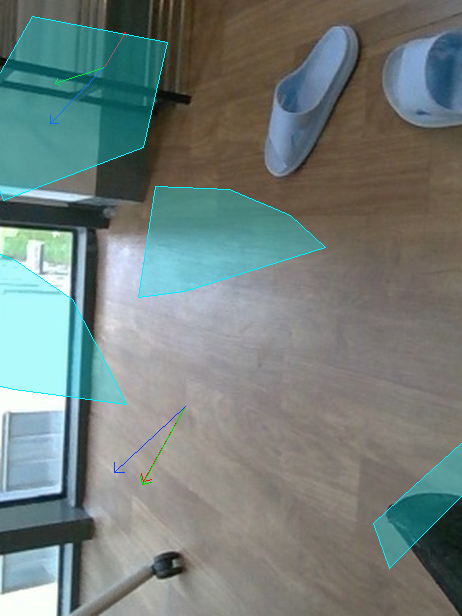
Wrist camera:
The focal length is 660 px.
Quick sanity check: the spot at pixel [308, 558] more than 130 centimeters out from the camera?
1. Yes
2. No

2

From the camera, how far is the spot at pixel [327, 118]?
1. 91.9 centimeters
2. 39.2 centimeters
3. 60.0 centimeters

1

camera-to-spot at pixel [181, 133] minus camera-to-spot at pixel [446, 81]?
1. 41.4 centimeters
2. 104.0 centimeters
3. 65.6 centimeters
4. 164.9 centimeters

3

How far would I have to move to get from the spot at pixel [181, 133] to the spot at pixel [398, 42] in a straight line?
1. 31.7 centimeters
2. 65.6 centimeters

2

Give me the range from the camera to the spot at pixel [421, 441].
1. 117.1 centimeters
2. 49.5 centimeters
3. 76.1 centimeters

3

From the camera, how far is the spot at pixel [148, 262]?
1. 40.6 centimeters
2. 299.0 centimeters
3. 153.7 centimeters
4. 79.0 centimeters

3

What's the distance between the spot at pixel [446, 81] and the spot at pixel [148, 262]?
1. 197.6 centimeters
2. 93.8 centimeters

2

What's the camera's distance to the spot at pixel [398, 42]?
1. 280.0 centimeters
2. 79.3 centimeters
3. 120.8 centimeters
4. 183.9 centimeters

2

